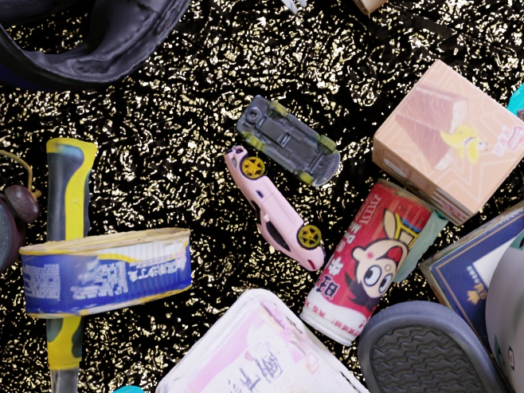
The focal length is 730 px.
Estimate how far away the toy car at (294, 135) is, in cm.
60.8
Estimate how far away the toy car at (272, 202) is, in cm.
59.9
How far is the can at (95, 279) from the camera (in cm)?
55.8
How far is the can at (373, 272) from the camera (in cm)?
60.4
